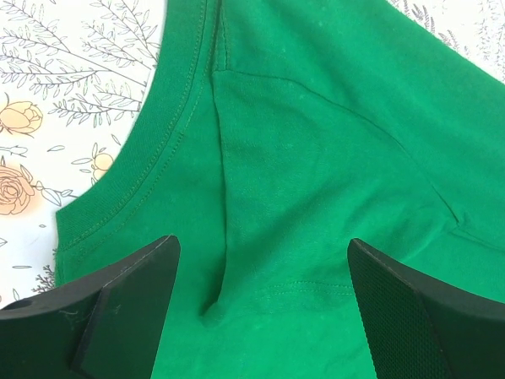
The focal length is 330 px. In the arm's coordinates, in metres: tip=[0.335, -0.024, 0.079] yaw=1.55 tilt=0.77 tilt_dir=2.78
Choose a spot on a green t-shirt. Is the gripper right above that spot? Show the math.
Green t-shirt: pixel (305, 126)
Where the gripper would land: (231, 218)
Offset right in the picture ≈ 0.047 m
Offset up in the picture ≈ 0.058 m
Picture right, in the arm's axes = (cos(yaw), sin(yaw)) = (cos(1.55), sin(1.55)) = (0.021, 1.000)
Picture up, in the arm's axes = (-sin(yaw), cos(yaw)) = (-1.000, 0.021)
Move = offset right · picture right + offset up · picture up = 0.047 · (0.021, 1.000) + 0.058 · (-1.000, 0.021) = (-0.057, 0.048) m
New position = tip + move = (0.335, -0.024) + (-0.057, 0.048) = (0.278, 0.024) m
Length of the move = √((-0.057)² + 0.048²) = 0.075 m
Lined up (within 0.02 m)? 0.075 ≥ 0.02, so no
